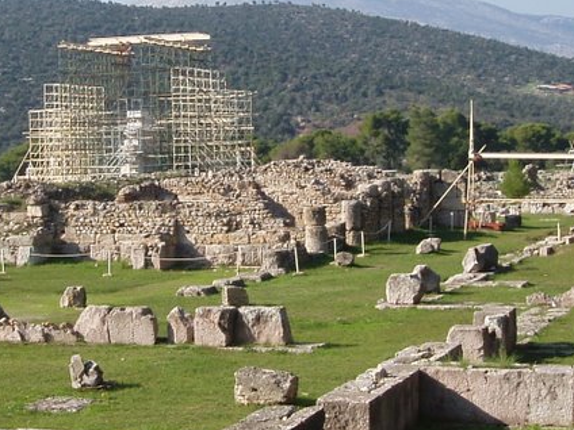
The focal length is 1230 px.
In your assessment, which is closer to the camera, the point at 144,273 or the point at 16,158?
the point at 144,273

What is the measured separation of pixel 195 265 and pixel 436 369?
19.1 meters

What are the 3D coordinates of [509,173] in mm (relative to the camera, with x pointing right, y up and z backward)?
(8972, 1662, -50287)

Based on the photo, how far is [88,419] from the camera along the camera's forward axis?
11722 mm

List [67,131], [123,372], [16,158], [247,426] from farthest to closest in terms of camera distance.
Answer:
[16,158], [67,131], [123,372], [247,426]

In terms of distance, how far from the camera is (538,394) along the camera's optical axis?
1110cm

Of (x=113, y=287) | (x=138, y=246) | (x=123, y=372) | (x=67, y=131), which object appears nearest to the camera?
(x=123, y=372)

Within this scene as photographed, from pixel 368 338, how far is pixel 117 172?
138 ft

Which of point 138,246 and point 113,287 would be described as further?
point 138,246

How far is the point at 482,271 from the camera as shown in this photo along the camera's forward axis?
24.8 meters

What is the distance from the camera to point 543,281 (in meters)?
23.3

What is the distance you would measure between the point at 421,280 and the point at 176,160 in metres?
39.9

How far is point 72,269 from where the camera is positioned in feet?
98.2

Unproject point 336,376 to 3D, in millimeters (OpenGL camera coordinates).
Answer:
(551, -1817, -13858)

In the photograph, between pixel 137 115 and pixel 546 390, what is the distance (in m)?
51.2

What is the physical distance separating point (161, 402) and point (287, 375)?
4.62 feet

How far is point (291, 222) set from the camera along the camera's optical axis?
116 feet

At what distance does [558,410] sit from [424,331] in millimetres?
6177

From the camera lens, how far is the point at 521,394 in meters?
11.1

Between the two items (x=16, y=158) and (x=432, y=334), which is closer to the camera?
(x=432, y=334)

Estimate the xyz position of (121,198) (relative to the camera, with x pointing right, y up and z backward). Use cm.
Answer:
(-548, 56, -4047)

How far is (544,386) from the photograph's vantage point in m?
11.1

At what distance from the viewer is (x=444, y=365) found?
1156cm
